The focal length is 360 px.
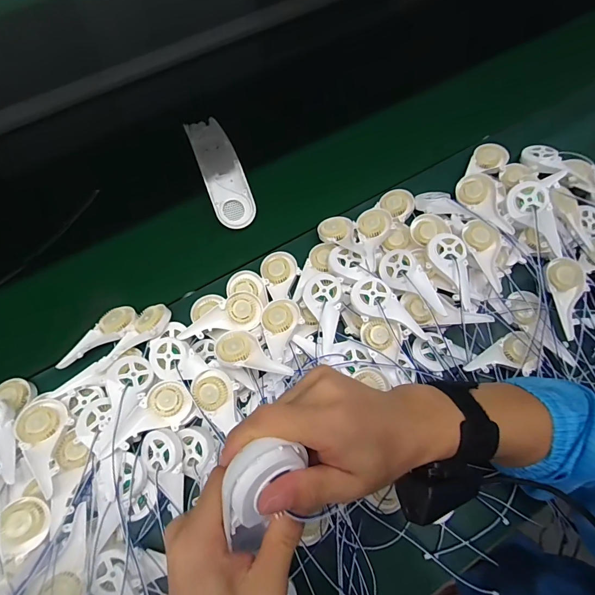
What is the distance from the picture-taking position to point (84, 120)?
88.1 cm

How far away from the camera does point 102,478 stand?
0.339m

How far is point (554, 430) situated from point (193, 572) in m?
0.272

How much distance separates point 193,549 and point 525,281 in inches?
17.29

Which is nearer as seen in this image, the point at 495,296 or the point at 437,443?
the point at 437,443

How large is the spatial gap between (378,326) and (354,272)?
0.225 feet

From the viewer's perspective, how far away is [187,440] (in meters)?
0.357

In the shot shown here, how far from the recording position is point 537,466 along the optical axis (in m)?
0.288

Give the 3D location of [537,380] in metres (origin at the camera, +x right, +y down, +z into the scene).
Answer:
(0.217, 0.075, 0.325)

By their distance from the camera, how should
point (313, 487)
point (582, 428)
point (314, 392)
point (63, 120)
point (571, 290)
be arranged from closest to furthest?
point (313, 487), point (314, 392), point (582, 428), point (571, 290), point (63, 120)

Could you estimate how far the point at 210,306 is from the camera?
42.1cm

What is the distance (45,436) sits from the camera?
0.355 meters

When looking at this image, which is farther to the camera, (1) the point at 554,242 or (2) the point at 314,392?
(1) the point at 554,242

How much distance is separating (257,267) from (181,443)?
0.212 m

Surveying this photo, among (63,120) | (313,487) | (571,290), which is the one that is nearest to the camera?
(313,487)

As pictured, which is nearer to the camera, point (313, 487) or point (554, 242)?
point (313, 487)

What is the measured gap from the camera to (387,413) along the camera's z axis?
23.4 centimetres

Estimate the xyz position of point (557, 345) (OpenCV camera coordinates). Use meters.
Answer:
(0.283, 0.052, 0.391)

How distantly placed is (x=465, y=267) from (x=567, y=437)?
0.195 meters

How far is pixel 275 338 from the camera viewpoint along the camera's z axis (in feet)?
1.278

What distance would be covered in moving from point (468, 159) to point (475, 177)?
79mm

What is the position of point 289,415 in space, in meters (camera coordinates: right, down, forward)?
(-0.004, 0.066, 0.203)

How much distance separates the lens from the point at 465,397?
0.900ft
